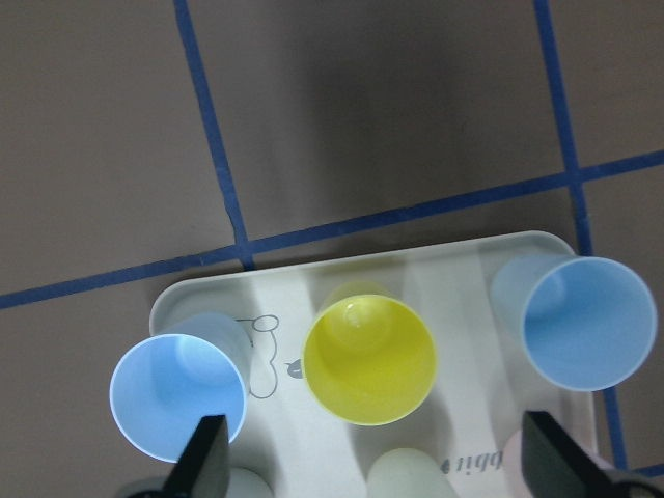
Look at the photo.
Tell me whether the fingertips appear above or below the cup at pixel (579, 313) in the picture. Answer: below
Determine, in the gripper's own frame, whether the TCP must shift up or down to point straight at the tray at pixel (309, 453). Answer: down
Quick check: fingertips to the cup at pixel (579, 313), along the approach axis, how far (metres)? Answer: 0.154 m
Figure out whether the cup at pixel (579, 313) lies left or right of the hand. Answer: right
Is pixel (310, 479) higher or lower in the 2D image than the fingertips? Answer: lower
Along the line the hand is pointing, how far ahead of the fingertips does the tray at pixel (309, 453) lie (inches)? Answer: 7.4 in
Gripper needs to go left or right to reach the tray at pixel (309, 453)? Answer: left
